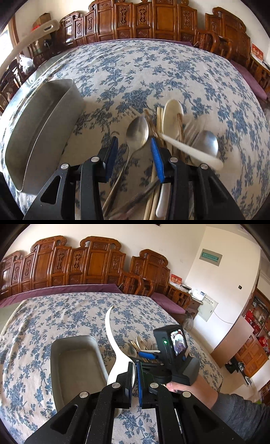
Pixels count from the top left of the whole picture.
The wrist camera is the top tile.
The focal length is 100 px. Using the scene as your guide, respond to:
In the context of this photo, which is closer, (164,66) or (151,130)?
(151,130)

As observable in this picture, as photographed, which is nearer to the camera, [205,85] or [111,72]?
[205,85]

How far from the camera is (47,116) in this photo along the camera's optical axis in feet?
0.57

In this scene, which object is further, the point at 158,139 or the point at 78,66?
the point at 78,66

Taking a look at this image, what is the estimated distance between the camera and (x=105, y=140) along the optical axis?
0.14 metres

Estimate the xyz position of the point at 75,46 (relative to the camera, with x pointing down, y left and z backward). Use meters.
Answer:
(-1.029, 0.903, -1.151)

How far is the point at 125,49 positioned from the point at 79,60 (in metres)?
0.20

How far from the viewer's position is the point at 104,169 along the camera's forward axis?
0.07 meters

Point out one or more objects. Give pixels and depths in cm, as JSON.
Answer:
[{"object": "steel spoon", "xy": [136, 130], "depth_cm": 14.1}]

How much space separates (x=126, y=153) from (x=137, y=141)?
0.02 metres

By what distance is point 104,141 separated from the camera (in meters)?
0.14

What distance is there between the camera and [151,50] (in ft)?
1.11

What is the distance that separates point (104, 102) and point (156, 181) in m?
0.15

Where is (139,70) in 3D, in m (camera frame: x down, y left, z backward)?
(-0.106, -0.011, -0.240)

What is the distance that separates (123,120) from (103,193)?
10.9cm

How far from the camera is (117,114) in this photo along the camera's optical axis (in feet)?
0.54

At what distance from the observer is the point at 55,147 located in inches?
4.42

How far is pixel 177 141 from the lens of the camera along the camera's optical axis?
123 mm
